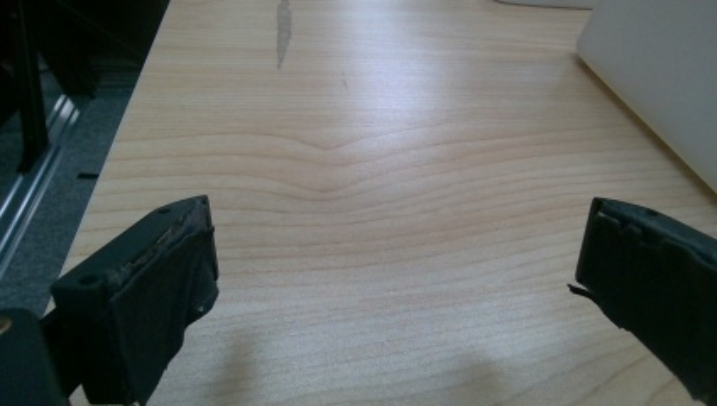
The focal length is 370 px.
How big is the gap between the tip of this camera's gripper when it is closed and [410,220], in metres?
0.028

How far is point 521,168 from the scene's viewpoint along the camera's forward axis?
165 mm

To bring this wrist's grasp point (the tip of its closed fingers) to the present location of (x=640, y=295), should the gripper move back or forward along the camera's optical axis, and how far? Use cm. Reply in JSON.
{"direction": "back", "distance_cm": 4.4}

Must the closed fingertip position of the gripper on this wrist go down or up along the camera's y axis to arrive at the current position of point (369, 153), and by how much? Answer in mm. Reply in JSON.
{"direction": "up", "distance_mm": 29}

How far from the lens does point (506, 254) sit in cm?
13.4

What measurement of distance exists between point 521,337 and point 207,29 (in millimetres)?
227

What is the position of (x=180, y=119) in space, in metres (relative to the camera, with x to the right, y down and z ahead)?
(-0.080, -0.038, 0.164)

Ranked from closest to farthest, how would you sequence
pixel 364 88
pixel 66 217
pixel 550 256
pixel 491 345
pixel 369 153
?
pixel 491 345, pixel 550 256, pixel 369 153, pixel 364 88, pixel 66 217

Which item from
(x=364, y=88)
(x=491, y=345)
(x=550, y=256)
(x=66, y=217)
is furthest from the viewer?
(x=66, y=217)

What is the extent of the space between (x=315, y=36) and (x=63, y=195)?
97.3 centimetres

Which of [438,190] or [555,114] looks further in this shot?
[555,114]

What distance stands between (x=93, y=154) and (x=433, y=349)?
1.162 m

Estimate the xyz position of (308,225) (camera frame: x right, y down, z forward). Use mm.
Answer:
(-18, 8, 134)

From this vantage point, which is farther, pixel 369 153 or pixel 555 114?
pixel 555 114

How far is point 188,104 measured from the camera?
0.171 metres

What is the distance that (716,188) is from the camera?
163mm

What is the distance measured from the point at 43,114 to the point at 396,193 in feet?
3.784

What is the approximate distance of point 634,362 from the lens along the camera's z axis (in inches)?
4.43

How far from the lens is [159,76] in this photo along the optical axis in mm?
182

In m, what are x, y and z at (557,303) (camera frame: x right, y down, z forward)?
(0.067, 0.034, 0.123)

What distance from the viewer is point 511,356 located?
0.110m

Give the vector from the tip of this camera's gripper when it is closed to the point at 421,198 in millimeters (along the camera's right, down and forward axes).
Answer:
(16, -9, 34)

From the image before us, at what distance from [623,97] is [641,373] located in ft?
0.517

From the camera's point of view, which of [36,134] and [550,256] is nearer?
[550,256]

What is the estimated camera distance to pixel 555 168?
168 mm

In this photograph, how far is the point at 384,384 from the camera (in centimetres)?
10.2
